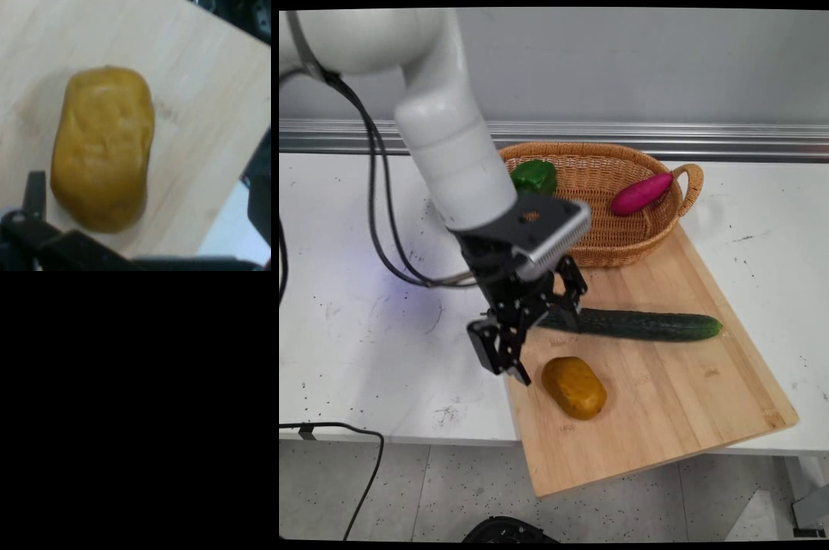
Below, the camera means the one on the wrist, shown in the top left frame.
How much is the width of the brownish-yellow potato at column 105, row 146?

50 millimetres

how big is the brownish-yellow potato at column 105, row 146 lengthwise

90 millimetres

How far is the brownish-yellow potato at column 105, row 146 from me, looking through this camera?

239 millimetres

